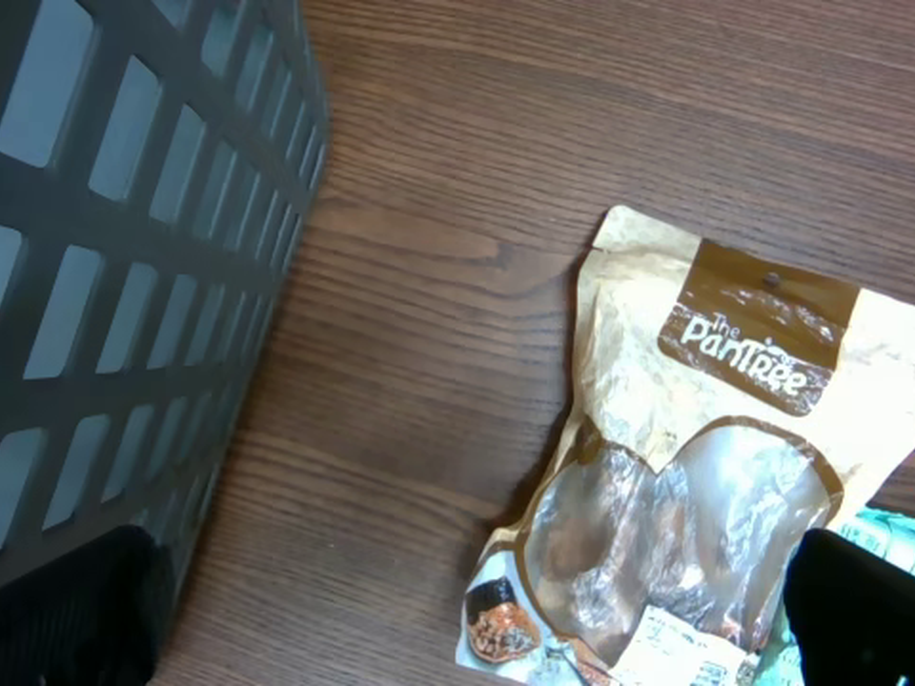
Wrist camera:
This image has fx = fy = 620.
**In order to align with the snack pouch at (763, 378), should the arm translate left or right?**
right

**Left or right: which way must the jaws travel to line up with the label at (757, 321)?**
right

